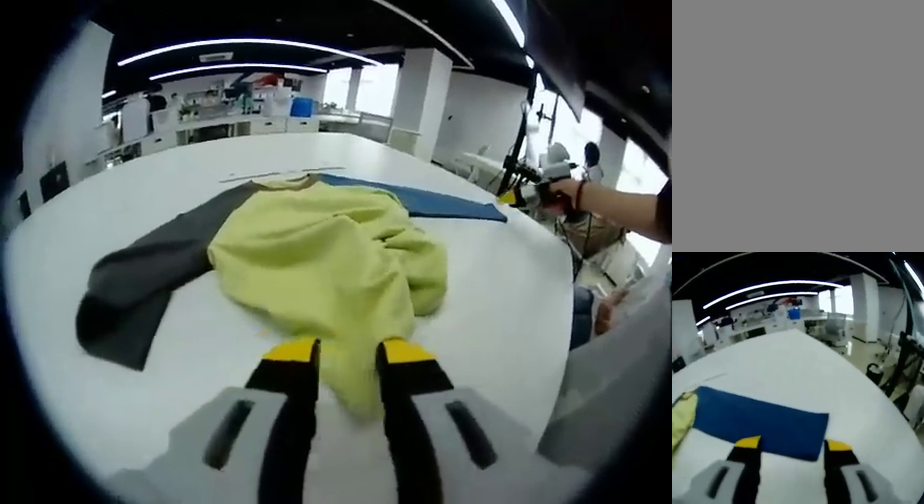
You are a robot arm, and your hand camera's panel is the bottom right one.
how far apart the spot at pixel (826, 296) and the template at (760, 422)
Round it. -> About 663cm.
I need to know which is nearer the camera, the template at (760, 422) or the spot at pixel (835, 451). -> The spot at pixel (835, 451).
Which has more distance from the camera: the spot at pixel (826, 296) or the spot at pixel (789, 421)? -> The spot at pixel (826, 296).
